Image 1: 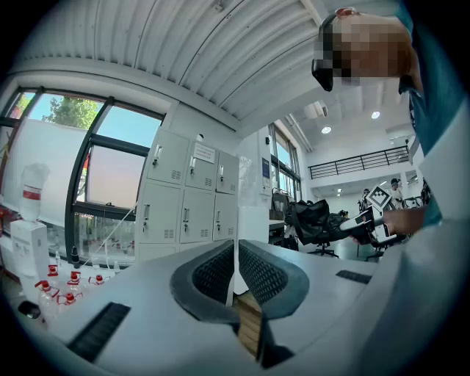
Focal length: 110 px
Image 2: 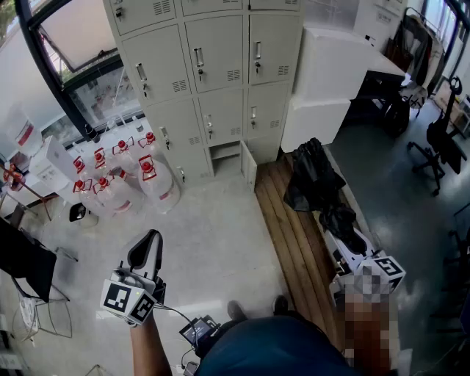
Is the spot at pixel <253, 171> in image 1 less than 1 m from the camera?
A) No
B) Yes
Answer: A) No
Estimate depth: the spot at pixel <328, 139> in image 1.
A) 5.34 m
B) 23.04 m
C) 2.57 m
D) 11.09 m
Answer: A) 5.34 m
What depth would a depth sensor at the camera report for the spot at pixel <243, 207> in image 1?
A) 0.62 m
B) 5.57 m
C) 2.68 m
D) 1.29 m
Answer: D) 1.29 m
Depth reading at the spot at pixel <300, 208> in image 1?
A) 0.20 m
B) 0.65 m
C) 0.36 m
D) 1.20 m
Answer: C) 0.36 m
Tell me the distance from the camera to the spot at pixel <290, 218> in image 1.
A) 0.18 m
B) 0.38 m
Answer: B) 0.38 m
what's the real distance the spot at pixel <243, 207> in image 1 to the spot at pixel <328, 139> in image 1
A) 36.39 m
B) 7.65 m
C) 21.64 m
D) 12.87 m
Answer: B) 7.65 m
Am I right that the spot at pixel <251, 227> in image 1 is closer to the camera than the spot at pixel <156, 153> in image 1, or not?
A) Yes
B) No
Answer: B) No
